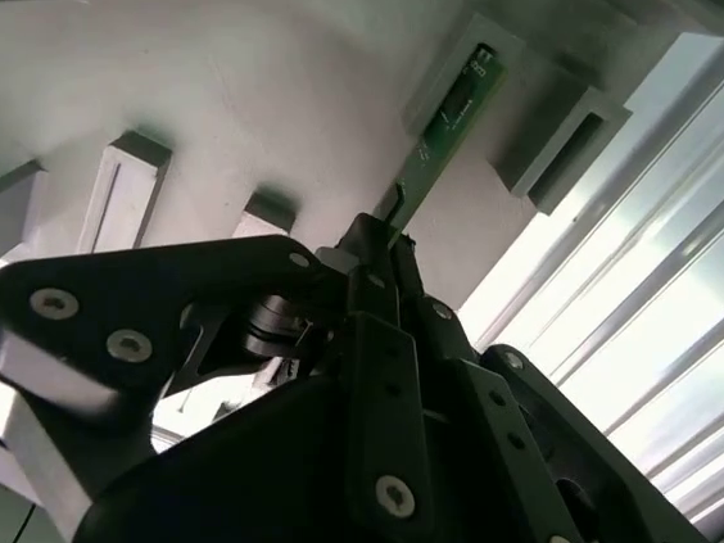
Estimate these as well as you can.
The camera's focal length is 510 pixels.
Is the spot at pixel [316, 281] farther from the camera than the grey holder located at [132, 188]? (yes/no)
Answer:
no
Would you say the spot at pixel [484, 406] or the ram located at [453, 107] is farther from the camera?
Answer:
the ram located at [453, 107]
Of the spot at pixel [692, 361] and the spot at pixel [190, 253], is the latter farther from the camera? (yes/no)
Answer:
no
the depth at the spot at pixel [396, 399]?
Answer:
approx. 3.2 inches
